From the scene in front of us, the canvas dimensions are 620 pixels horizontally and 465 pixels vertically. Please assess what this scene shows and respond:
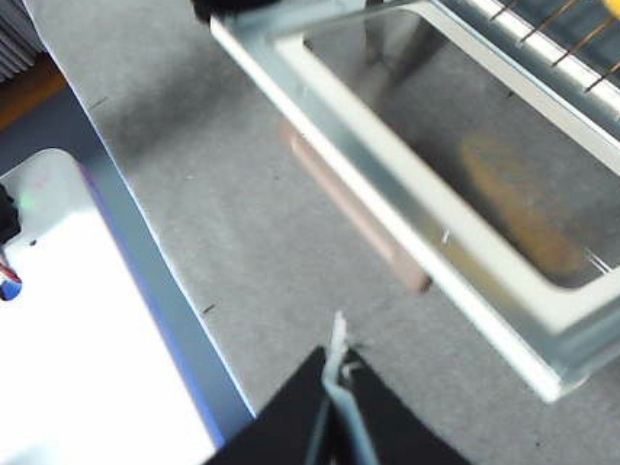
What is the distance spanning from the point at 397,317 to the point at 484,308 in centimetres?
11.4

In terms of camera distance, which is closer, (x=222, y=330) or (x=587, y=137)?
(x=587, y=137)

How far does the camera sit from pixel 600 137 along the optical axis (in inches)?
14.71

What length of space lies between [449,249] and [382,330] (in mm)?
108

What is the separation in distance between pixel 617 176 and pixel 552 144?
0.04m

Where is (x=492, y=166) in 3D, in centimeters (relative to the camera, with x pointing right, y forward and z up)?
(11.8, 41.9, 4.3)

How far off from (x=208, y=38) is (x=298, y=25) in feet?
0.48

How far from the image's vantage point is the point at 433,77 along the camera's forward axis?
46.3cm

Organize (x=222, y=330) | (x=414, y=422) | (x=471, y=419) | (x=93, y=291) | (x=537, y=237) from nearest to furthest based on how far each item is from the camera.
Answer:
1. (x=414, y=422)
2. (x=471, y=419)
3. (x=537, y=237)
4. (x=222, y=330)
5. (x=93, y=291)

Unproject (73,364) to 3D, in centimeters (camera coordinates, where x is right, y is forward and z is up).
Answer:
(-15.7, 44.4, -8.8)

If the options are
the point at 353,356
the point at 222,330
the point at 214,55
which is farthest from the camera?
the point at 214,55

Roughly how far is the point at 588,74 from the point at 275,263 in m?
0.22

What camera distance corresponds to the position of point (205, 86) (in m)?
0.52

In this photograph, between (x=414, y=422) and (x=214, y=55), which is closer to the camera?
(x=414, y=422)

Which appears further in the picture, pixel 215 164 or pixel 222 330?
pixel 215 164

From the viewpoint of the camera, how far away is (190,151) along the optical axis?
0.50 metres

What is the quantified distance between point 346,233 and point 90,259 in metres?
0.19

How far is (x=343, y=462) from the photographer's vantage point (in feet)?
0.35

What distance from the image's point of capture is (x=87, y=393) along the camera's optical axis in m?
0.43

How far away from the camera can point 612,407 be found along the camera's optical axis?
0.34 metres

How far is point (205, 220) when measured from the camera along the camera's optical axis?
0.47 meters

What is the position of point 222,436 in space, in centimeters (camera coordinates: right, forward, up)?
(-5.2, 39.4, -12.2)

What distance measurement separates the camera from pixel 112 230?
487 millimetres
